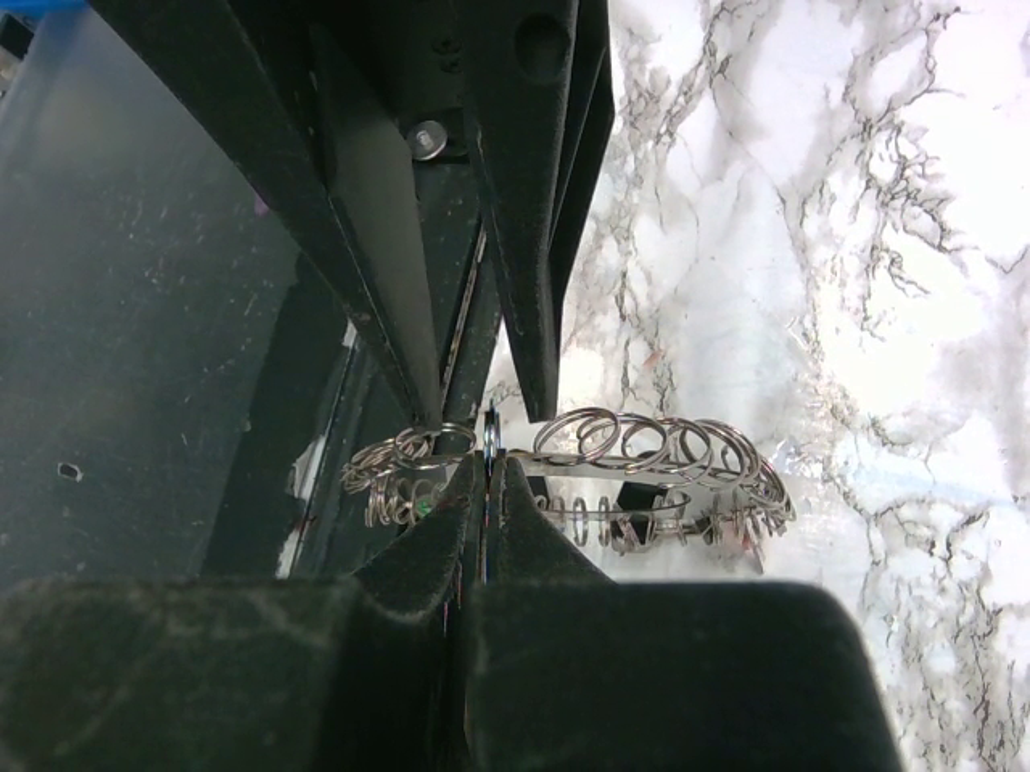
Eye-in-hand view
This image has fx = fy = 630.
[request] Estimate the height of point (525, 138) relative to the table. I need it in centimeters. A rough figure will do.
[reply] 24cm
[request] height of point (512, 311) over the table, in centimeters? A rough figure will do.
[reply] 22cm
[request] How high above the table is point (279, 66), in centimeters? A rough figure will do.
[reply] 26cm
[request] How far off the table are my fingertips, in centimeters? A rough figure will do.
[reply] 19cm
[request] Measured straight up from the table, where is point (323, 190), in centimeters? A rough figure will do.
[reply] 25cm
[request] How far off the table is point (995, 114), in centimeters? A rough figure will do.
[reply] 0cm
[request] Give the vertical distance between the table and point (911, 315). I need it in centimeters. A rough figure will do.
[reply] 0cm
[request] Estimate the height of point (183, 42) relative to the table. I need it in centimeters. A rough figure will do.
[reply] 27cm
